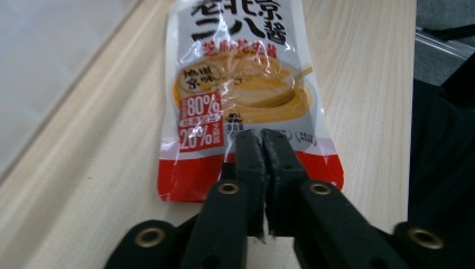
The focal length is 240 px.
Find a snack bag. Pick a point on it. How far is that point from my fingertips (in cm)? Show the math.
Where the fingertips would meet: at (258, 150), depth: about 11.4 cm
Snack bag: at (241, 86), depth: about 13.0 cm
Ahead = object depth - fingertip depth = 13.0 - 11.4 = 1.6 cm
Right of the fingertips: about -0.8 cm
Down from the fingertips: about -3.3 cm
Total distance = sqrt(ahead^2 + right^2 + down^2) = sqrt(1.6^2 + (-0.8)^2 + (-3.3)^2) = 3.8 cm
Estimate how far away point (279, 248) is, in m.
0.117
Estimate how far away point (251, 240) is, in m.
0.116
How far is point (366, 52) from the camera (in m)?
0.173
